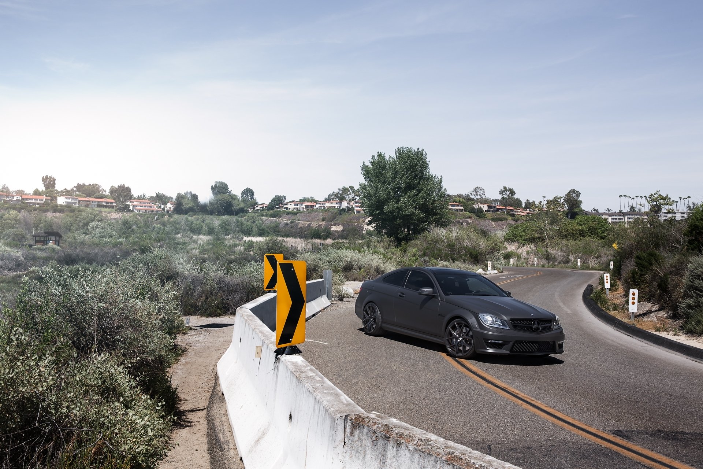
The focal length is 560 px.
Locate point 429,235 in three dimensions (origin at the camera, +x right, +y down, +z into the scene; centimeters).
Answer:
(694, 8, 5009)

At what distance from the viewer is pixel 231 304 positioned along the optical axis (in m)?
18.2

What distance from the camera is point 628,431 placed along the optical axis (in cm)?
598

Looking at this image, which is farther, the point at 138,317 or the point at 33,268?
the point at 33,268

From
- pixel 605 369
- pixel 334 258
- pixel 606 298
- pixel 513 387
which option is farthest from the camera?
pixel 334 258

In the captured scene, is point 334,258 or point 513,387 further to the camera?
point 334,258

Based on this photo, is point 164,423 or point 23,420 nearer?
point 23,420

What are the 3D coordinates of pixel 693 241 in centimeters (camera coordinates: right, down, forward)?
(1063, 22, 1756)

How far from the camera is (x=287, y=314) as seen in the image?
5953mm

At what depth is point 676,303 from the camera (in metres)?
15.6

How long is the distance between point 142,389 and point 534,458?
16.8 feet

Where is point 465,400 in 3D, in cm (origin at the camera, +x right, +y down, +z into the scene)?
(142, 208, 706)

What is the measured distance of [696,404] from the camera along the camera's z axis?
719 cm

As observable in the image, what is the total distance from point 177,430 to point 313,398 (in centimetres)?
353

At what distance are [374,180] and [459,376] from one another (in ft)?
181

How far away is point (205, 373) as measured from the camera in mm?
9992

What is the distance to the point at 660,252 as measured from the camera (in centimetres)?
2111

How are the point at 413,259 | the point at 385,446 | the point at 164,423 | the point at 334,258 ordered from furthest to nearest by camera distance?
the point at 413,259
the point at 334,258
the point at 164,423
the point at 385,446

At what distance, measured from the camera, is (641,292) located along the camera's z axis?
19.5 m

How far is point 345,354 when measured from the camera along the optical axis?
33.1 ft

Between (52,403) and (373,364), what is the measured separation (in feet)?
16.8

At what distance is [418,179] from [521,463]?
58095mm

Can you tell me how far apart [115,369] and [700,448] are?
243 inches
